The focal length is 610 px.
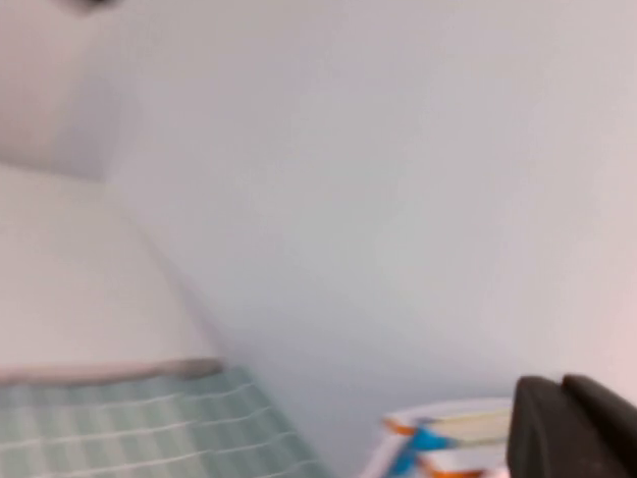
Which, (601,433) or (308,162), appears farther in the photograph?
(308,162)

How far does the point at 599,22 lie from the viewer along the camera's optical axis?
1.581 ft

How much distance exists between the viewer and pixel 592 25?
0.48 m

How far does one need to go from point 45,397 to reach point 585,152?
54.5 cm

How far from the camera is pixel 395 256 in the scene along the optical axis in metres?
0.61

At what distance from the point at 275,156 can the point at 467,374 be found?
0.33m

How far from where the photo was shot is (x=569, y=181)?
1.635ft

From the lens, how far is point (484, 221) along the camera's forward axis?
544 mm

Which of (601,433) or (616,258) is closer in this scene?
(601,433)

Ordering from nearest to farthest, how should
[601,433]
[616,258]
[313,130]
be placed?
1. [601,433]
2. [616,258]
3. [313,130]

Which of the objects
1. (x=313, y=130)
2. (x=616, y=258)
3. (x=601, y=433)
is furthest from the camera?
(x=313, y=130)

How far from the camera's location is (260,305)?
0.74 m

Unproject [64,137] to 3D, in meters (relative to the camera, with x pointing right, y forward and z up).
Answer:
(-0.413, 1.006, 0.166)

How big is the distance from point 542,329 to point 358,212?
214 millimetres

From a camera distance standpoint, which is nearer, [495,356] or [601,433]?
[601,433]

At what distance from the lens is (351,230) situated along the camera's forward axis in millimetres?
644

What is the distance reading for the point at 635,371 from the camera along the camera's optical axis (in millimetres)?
476

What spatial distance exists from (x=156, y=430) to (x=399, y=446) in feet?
0.98

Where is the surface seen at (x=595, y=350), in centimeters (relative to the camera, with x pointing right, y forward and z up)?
(21.9, 49.5, -8.8)

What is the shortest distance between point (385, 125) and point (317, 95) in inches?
3.95

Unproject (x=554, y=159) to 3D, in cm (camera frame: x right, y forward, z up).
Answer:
(19.0, 50.3, 6.4)

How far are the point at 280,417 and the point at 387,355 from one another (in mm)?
180

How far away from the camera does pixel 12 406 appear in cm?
58.8
